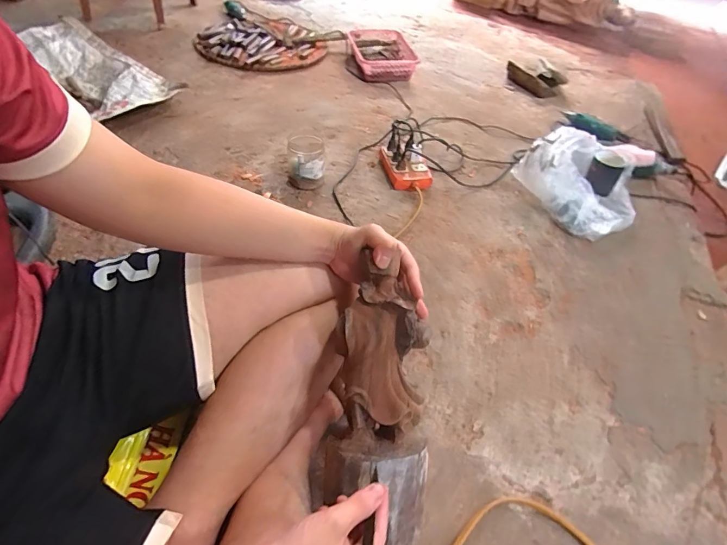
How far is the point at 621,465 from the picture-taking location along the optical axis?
0.61m

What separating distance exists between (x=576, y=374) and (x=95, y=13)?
6.284 feet

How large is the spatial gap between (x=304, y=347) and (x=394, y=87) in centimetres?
121.6

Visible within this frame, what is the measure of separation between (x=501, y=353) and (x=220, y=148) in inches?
34.33

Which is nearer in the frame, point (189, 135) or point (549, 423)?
point (549, 423)

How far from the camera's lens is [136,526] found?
40.5cm

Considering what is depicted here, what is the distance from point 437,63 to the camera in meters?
1.57

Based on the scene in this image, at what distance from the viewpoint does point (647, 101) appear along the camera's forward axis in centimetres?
132.8

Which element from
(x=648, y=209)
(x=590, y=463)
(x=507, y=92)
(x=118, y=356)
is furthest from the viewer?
(x=507, y=92)

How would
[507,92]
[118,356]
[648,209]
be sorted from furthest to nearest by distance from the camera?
1. [507,92]
2. [648,209]
3. [118,356]

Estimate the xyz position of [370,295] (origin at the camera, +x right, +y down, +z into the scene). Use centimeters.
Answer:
(0.8, 2.7, 47.4)

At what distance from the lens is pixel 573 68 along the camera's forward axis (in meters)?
1.70

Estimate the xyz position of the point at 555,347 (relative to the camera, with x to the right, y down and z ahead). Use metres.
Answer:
(0.359, 0.140, 0.752)

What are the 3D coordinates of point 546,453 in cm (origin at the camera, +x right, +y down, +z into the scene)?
(28.5, 28.3, 62.5)

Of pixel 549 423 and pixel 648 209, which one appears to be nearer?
pixel 549 423

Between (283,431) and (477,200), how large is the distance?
0.78 metres

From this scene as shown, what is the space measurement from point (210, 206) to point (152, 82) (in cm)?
96.5

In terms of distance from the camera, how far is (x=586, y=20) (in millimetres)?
1968

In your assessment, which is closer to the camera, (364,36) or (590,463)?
(590,463)

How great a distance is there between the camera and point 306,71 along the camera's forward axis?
1.45 m

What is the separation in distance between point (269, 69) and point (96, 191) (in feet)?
3.91

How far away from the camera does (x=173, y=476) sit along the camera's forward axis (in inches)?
18.27

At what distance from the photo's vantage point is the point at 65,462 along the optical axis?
0.41 meters
